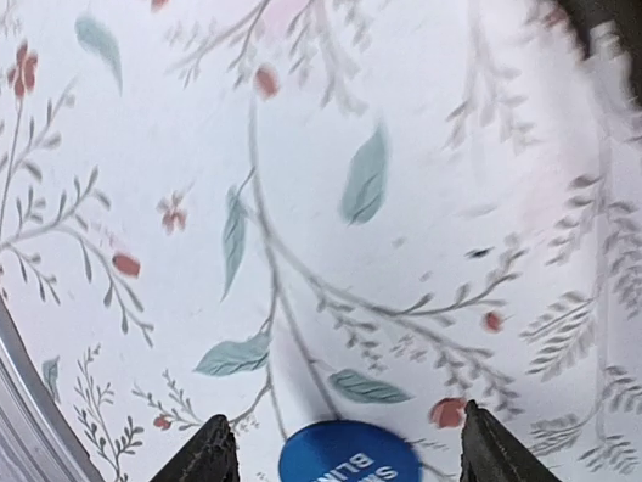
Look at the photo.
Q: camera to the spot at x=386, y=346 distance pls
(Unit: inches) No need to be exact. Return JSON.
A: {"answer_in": 4}
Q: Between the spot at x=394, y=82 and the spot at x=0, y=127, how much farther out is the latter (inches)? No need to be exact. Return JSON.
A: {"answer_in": 1}
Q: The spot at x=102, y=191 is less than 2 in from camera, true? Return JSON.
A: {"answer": false}
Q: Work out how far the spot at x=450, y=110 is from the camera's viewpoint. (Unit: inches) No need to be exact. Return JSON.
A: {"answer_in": 4}
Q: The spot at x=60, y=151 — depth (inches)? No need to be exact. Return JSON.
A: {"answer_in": 5}
